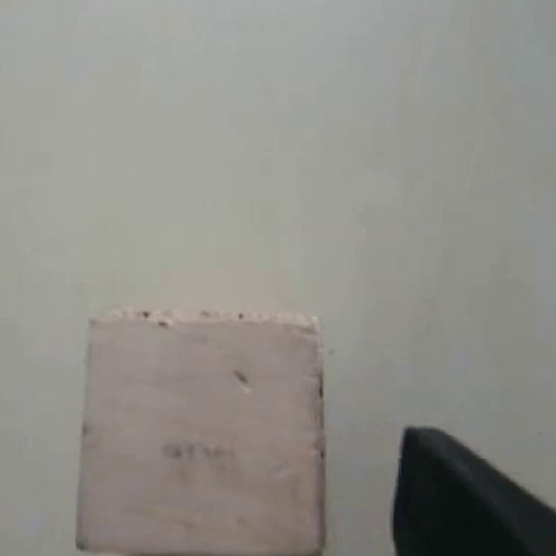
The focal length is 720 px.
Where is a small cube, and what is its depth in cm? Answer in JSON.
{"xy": [202, 435], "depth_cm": 12.3}
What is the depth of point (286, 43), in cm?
38.7
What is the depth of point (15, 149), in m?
0.383
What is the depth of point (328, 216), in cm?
36.3
